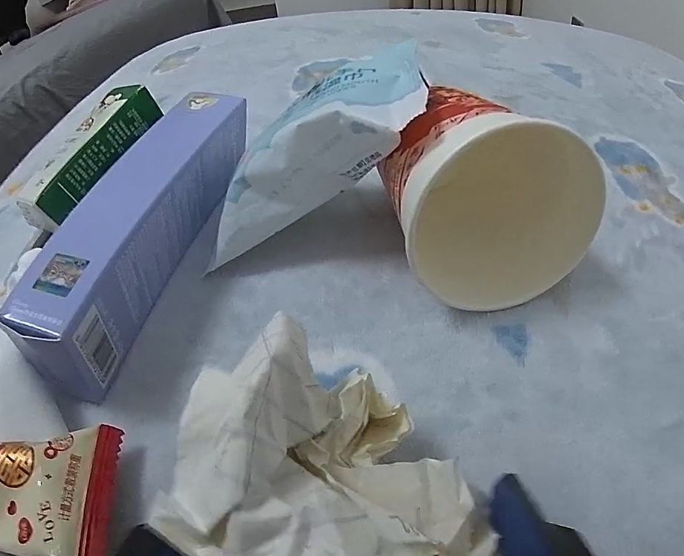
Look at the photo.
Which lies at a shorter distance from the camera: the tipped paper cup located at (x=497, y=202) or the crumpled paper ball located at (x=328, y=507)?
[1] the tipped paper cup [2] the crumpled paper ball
2
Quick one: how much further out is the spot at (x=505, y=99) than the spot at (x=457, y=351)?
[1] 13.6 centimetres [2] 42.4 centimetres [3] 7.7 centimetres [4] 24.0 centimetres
1
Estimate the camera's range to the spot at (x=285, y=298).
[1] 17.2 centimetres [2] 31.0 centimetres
1
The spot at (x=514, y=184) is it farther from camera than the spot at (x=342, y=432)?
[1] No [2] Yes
2
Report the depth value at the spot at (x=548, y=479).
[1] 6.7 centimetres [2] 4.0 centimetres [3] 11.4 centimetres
3
